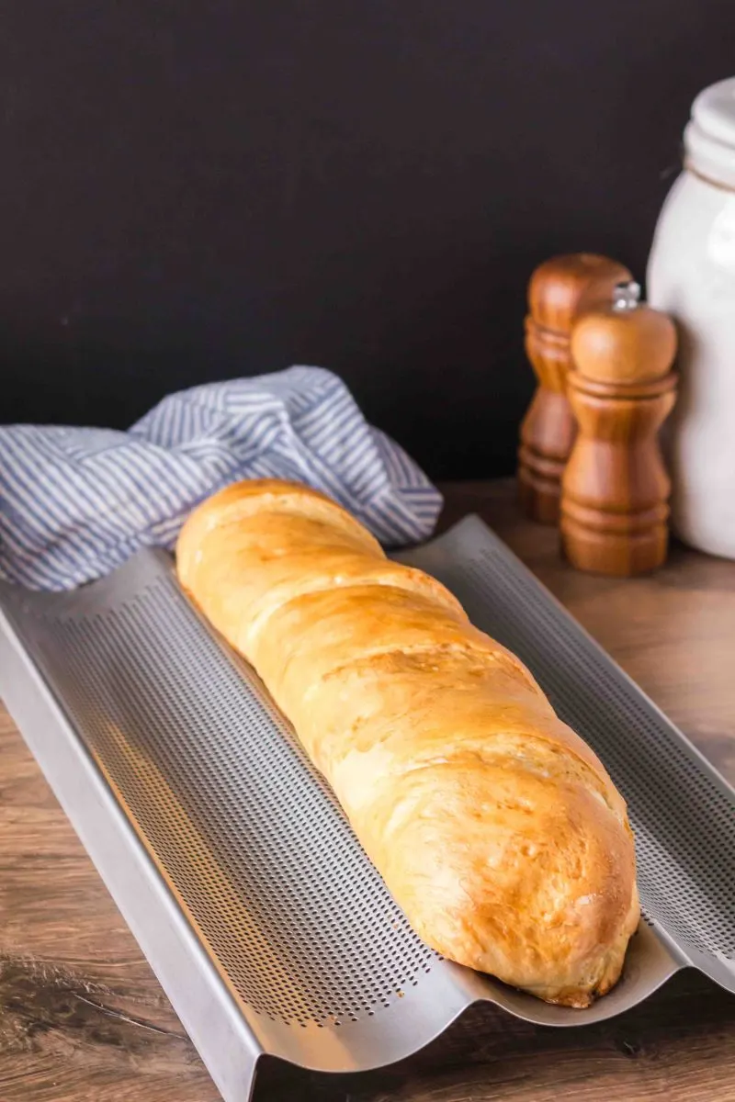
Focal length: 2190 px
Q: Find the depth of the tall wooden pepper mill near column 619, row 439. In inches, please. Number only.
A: 42.2
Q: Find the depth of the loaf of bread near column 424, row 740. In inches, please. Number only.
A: 32.8
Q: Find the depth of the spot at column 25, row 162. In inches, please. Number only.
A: 43.5
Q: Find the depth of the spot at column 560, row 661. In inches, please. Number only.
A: 39.5
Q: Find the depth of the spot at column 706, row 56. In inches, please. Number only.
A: 46.3
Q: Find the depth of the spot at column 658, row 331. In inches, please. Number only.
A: 41.2
